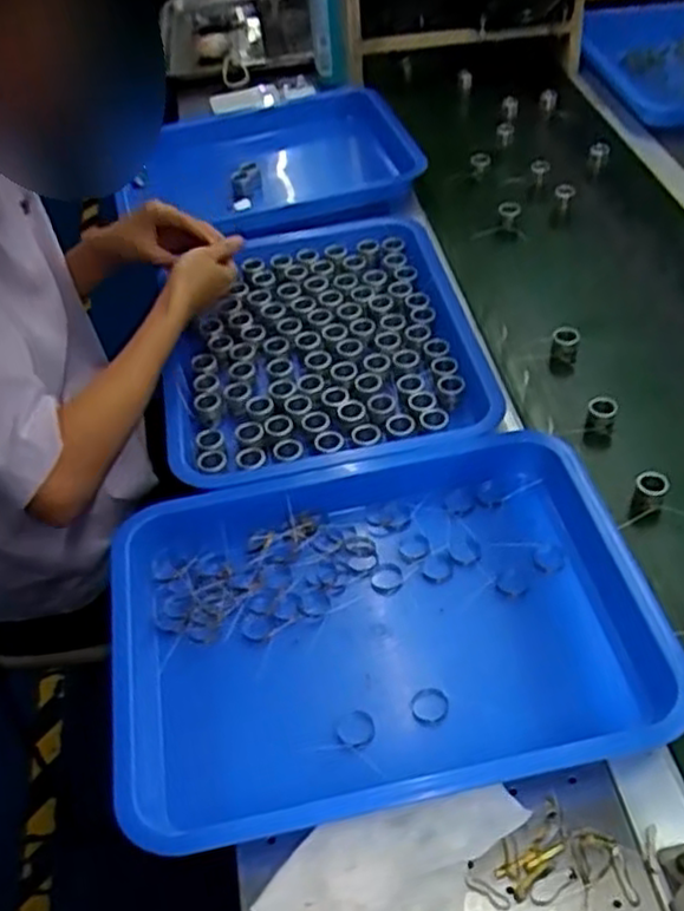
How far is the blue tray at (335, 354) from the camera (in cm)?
79.6
